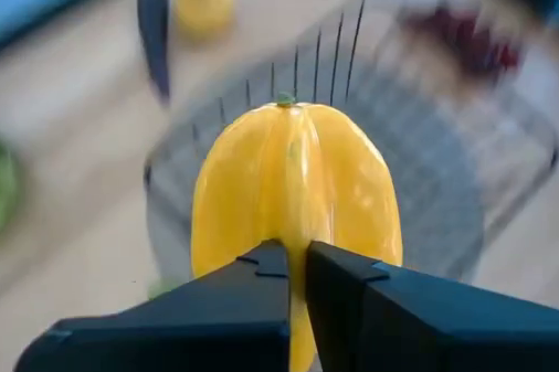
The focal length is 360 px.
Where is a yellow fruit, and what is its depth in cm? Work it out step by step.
Position in the image: (213, 21)
Endpoints: (176, 20), (232, 20)
Apparent span = 232 - 176 = 56 px
Actual span ≈ 7.2 cm
Distance = focal length * actual span / apparent span = 360 * 7.2 / 56 = 46.3 cm
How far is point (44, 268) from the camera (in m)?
0.372
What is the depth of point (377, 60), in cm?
47.6
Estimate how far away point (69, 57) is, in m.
0.445
